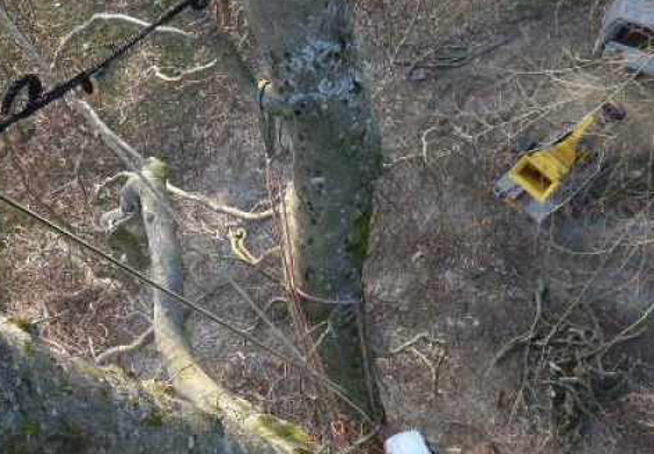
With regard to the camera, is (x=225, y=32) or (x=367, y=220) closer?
(x=367, y=220)

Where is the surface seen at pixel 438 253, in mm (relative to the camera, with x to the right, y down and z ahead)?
(871, 205, 6130)

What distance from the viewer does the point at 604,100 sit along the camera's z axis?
5.34 meters

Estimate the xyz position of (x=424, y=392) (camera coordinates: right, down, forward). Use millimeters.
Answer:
(710, 1216, 5757)

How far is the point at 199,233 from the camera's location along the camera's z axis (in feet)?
19.9

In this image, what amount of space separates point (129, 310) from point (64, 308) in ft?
1.78

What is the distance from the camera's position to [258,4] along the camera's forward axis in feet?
8.28

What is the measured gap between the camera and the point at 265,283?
19.5ft

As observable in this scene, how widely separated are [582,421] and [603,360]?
471 millimetres

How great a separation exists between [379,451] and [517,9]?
4436 millimetres

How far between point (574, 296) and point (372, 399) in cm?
243

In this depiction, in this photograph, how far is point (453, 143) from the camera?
6395 millimetres

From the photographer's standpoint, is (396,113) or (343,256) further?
(396,113)

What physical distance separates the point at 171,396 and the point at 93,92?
3.28 ft

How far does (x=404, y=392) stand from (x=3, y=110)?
172 inches

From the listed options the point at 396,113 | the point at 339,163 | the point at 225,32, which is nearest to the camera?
the point at 339,163

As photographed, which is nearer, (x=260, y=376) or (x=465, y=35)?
(x=260, y=376)

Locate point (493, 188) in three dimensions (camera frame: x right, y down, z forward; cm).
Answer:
(133, -32, 625)

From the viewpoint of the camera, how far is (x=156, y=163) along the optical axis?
376cm

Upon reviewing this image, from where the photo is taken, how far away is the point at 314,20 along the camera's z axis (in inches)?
101

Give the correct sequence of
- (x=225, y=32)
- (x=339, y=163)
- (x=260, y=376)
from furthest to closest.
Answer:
1. (x=260, y=376)
2. (x=225, y=32)
3. (x=339, y=163)

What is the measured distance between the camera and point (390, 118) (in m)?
6.62

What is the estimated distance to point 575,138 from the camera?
5.76m
